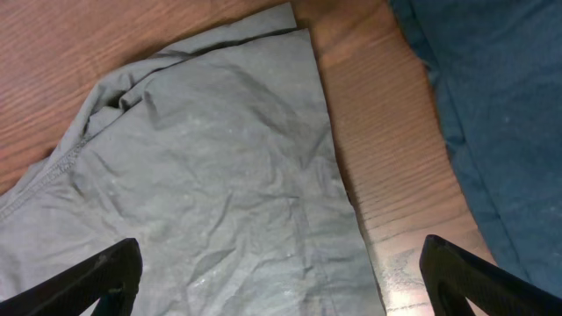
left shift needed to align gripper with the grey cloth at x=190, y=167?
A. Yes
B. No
A
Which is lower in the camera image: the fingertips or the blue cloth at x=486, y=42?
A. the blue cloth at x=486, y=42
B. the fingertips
B
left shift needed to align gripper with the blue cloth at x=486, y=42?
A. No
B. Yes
A
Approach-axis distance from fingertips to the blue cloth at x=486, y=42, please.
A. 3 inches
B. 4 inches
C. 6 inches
C
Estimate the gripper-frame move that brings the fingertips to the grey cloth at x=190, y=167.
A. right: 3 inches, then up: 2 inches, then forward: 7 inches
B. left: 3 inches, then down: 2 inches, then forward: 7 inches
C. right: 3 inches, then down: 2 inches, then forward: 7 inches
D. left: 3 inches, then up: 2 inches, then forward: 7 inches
B
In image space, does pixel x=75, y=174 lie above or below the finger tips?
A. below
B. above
B
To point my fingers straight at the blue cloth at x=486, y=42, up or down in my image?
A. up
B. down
A
